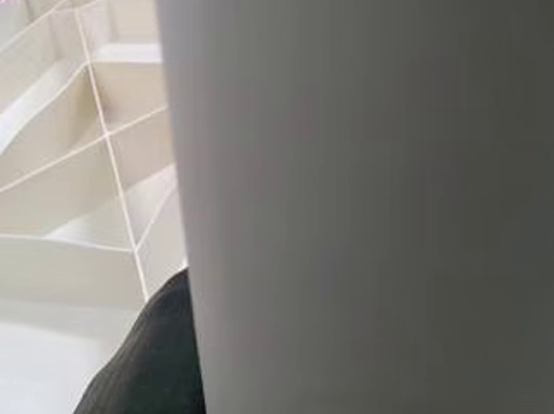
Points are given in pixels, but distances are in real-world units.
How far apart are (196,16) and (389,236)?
24 mm

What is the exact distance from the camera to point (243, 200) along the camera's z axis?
62mm

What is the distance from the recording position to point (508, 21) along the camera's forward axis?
4.8 centimetres

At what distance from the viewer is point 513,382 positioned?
0.206 feet

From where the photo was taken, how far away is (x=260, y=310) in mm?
66

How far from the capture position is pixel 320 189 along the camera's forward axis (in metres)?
0.057

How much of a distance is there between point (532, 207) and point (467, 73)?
0.041 feet

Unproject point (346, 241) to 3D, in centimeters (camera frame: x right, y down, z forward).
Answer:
(0.6, 0.3, 5.9)

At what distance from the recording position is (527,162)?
0.052 m

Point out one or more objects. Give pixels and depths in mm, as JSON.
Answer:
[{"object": "leg", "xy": [456, 157], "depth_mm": 53}]

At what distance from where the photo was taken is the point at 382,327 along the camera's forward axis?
2.44 inches

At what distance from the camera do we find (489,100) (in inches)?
1.99

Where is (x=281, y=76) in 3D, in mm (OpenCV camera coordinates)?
(0, -10, 54)

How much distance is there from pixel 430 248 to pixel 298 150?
0.54 inches
